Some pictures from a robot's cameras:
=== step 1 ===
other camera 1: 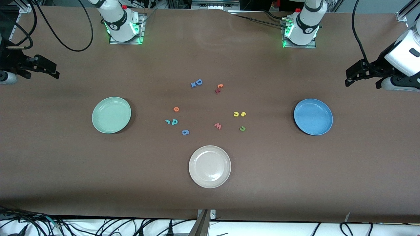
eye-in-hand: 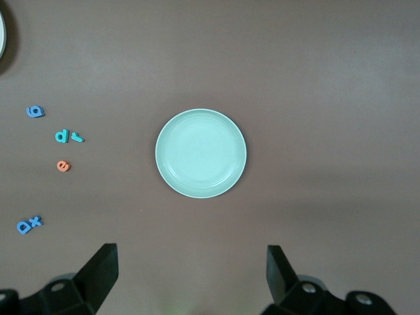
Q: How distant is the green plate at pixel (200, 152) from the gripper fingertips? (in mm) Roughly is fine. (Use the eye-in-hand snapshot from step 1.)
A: 416 mm
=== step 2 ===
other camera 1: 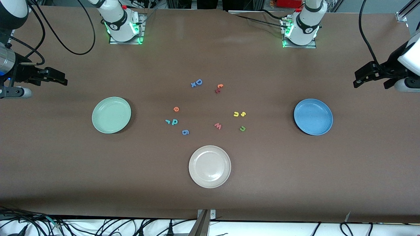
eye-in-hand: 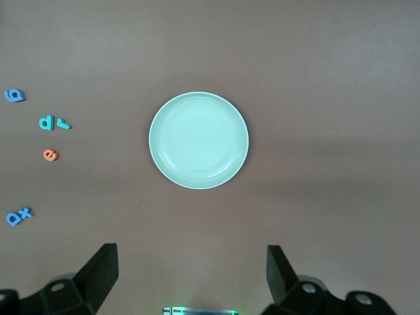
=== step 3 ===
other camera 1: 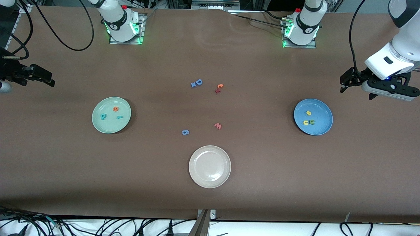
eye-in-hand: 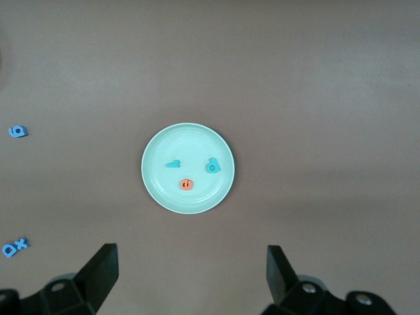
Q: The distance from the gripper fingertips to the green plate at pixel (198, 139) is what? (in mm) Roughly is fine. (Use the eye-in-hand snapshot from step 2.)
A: 374 mm
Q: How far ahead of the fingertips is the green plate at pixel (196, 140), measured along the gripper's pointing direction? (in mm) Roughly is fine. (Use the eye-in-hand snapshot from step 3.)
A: 393 mm
